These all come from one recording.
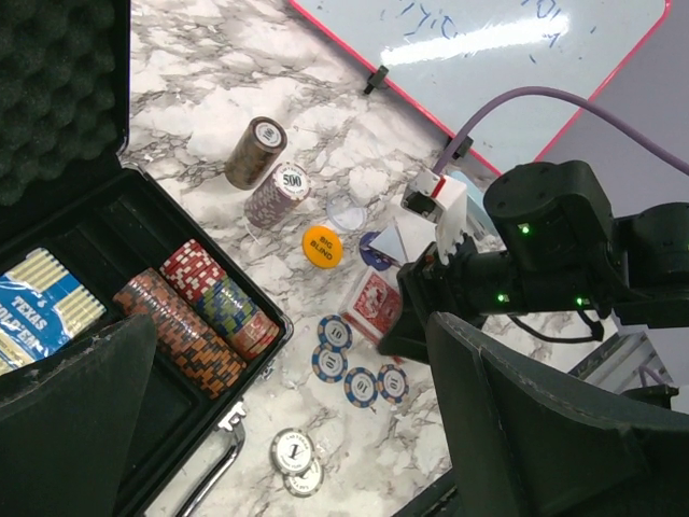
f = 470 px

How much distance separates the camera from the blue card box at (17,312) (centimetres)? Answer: Relative to the camera, the blue card box at (17,312) sits at a depth of 30.3 cm.
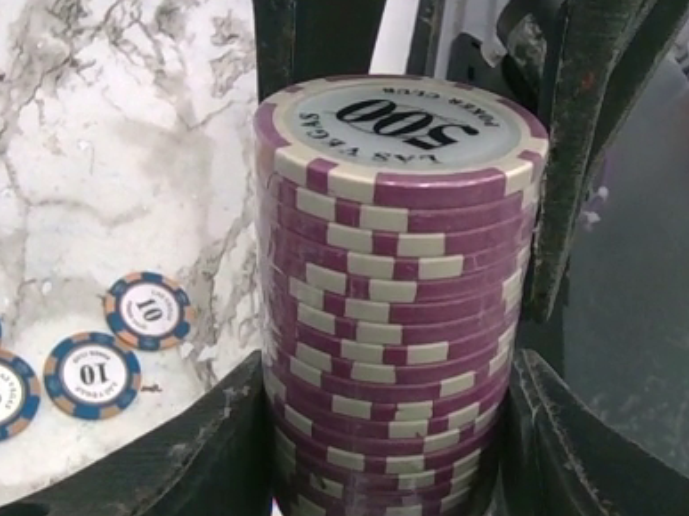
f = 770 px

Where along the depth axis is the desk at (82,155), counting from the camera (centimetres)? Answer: Looking through the camera, the desk at (82,155) is about 40.2 cm away.
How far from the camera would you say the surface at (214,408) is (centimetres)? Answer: The surface at (214,408) is at a depth of 11.2 cm.
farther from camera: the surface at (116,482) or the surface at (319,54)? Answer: Given the surface at (116,482) and the surface at (319,54), the farther one from the lens is the surface at (319,54).
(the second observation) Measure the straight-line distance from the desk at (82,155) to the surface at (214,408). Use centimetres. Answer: The distance separating the desk at (82,155) and the surface at (214,408) is roughly 31.9 cm.
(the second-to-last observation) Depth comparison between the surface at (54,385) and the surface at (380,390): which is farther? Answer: In terms of distance to the camera, between the surface at (54,385) and the surface at (380,390) the larger belongs to the surface at (380,390).
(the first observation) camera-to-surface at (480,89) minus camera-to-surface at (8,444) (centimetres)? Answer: The depth offset of the surface at (480,89) relative to the surface at (8,444) is 57.7 cm.
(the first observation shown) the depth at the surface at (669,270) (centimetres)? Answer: Looking through the camera, the surface at (669,270) is about 30.7 cm away.
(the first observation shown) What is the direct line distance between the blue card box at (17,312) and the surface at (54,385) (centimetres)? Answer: Measured point to point, the blue card box at (17,312) and the surface at (54,385) are 27.5 cm apart.
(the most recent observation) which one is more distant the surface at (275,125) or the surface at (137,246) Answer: When the surface at (275,125) and the surface at (137,246) are compared by camera distance, the farther is the surface at (137,246).
